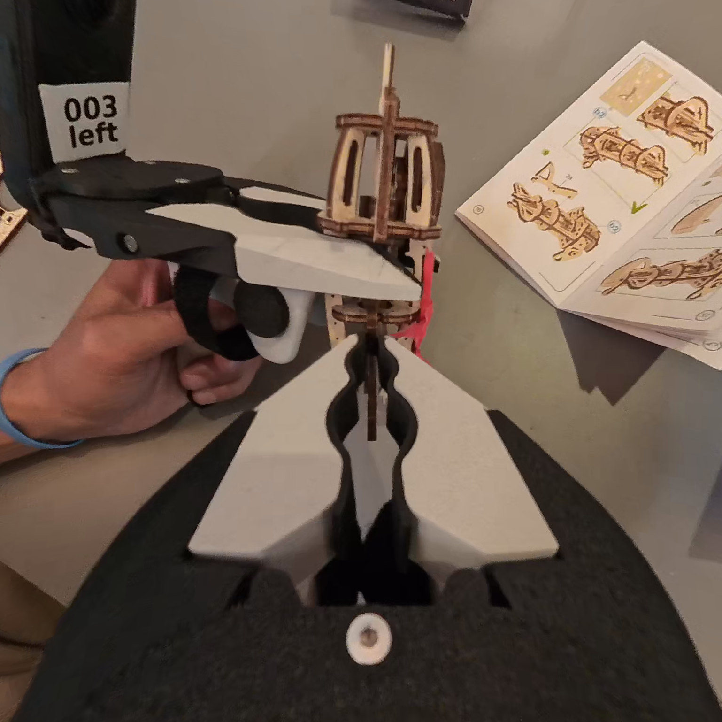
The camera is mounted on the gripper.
Which is farther away in this picture, the red scrap seen at column 427, row 298 or the spot at pixel column 287, row 149? Tell me briefly.

The spot at pixel column 287, row 149, it's more distant.

Distance of the grey table seen at column 237, row 49 from the lens in cm? Tell me briefly.

It's about 29.5 centimetres away.

Depth check: is the thin rod seen at column 387, row 68 in front of the spot at pixel column 271, row 529 from the camera's point of view? Answer yes or no.

no

Please estimate how far the red scrap seen at column 427, row 298 lies from the thin rod seen at column 387, row 68. [cm] Tell me briefly.

About 7.7 centimetres, straight-line.

Tell me how far it is between the spot at pixel column 475, row 303 and the grey table seen at column 237, row 49. [cm] Tell me briefly.

About 25.9 centimetres apart.

What's the spatial distance between the spot at pixel column 618, row 364 and the spot at pixel column 271, row 529 in cm? Tell me briefly.

Just about 23.2 centimetres.

Which is further off, the spot at pixel column 618, row 364 or the spot at pixel column 548, row 721? Tell me briefly.

The spot at pixel column 618, row 364 is further away.

Work out how far the spot at pixel column 511, row 334 is from the spot at pixel column 287, row 149. [cm] Tell me briefly.

Close to 20.1 centimetres.

